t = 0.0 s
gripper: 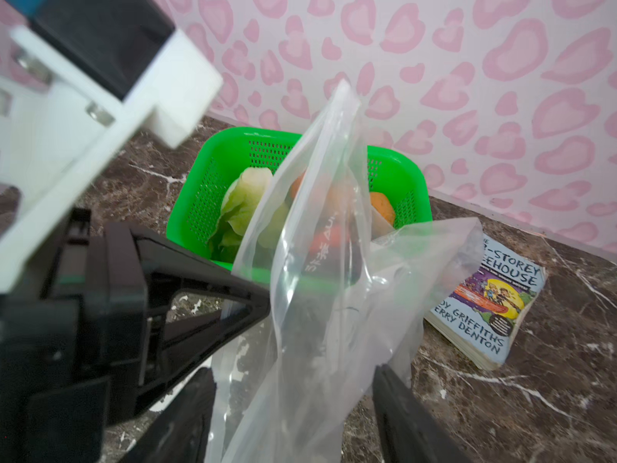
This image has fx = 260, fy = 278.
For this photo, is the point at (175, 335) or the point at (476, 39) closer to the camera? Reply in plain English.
Out of the point at (175, 335) and the point at (476, 39), closest to the camera is the point at (175, 335).
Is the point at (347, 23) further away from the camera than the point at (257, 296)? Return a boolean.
True
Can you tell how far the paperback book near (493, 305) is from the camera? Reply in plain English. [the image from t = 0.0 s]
Relative to the camera, the paperback book near (493, 305) sits at a depth of 41.9 centimeters.
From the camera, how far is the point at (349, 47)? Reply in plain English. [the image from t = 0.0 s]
The depth of the point at (349, 47) is 45.3 centimeters.
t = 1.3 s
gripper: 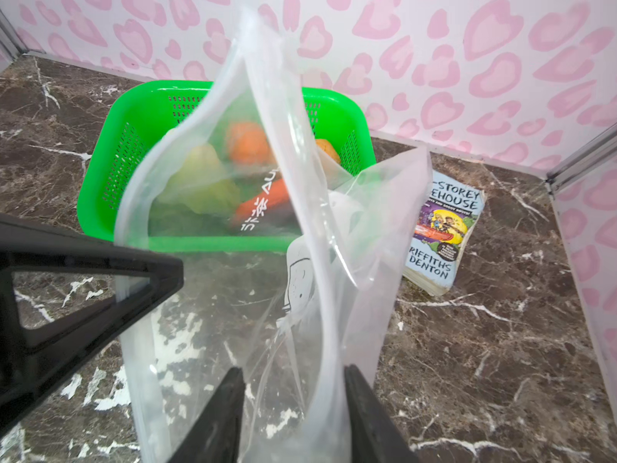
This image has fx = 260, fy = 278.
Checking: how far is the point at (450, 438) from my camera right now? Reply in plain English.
Along the camera's viewing axis, the point at (450, 438) is 33.0 centimeters out.
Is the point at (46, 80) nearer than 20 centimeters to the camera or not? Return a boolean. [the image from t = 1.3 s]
False
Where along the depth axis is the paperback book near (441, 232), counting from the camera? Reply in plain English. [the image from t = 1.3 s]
The scene depth at the paperback book near (441, 232) is 42.6 centimeters.
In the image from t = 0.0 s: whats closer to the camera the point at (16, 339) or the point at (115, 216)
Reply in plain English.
Of the point at (16, 339) and the point at (115, 216), nearest the camera position is the point at (16, 339).
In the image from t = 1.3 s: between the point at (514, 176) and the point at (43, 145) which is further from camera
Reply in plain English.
Between the point at (514, 176) and the point at (43, 145), the greater distance from the camera belongs to the point at (514, 176).
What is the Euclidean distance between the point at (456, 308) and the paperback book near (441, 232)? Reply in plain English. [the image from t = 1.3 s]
The direct distance between the point at (456, 308) and the paperback book near (441, 232) works out to 10.9 centimeters.
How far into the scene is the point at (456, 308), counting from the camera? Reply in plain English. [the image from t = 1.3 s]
The estimated depth of the point at (456, 308) from the camera is 40.5 centimeters.
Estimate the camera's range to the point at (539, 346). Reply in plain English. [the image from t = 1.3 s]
The distance between the lens and the point at (539, 346) is 40.0 centimeters.
